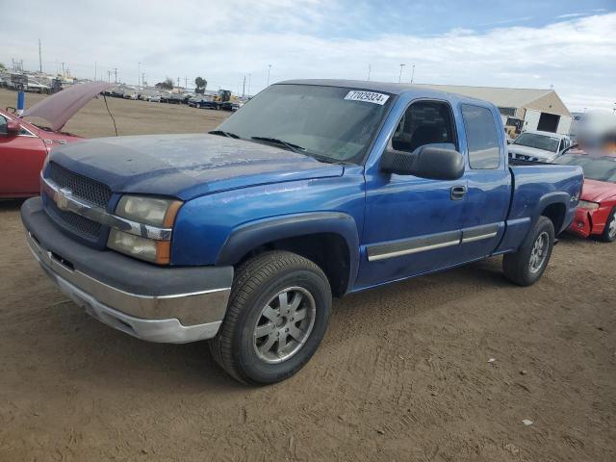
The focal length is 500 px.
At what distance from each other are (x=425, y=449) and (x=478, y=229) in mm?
2203

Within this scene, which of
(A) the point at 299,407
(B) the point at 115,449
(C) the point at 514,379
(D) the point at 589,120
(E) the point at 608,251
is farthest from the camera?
(D) the point at 589,120

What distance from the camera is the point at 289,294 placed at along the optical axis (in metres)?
3.09

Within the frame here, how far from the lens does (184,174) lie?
8.82ft

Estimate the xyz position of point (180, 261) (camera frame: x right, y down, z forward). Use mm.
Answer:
(-646, 154, 2553)

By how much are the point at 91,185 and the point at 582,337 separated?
4118 millimetres

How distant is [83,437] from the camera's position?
8.25 ft

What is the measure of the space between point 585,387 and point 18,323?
4.02 meters

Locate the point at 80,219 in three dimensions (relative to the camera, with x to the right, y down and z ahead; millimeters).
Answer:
(-1304, -63, 2885)

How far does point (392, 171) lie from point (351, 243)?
0.57m

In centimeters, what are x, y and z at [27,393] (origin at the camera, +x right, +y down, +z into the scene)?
(-156, 90, 281)

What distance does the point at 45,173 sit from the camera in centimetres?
342

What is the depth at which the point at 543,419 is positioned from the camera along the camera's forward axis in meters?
3.07

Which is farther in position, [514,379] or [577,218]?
[577,218]

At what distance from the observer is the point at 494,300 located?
5.06m

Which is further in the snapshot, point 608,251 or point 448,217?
point 608,251

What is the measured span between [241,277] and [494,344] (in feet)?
7.73

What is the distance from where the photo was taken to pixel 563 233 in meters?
8.74

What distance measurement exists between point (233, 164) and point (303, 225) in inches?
21.8

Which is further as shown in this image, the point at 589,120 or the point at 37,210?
the point at 589,120

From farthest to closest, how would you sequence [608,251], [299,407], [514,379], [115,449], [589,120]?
[589,120] → [608,251] → [514,379] → [299,407] → [115,449]

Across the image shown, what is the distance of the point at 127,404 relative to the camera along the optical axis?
2.81m

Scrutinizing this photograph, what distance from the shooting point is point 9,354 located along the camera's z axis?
3.17 metres
